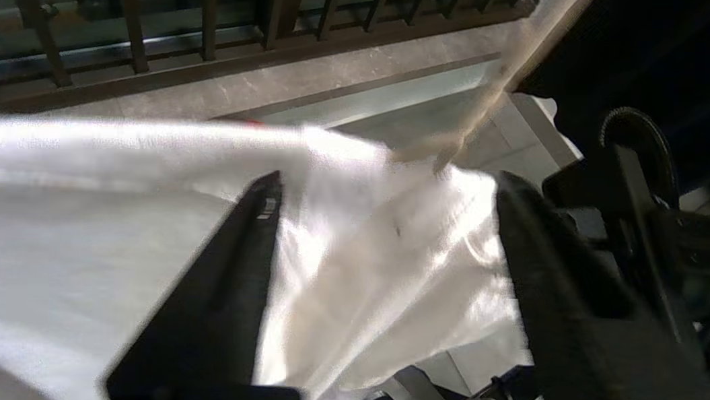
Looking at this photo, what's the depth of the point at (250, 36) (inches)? 36.7 inches
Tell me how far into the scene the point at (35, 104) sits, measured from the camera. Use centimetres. 79.7 centimetres
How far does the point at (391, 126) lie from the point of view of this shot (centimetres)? 140.1 centimetres
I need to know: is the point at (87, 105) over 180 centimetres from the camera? no
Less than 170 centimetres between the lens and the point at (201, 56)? yes
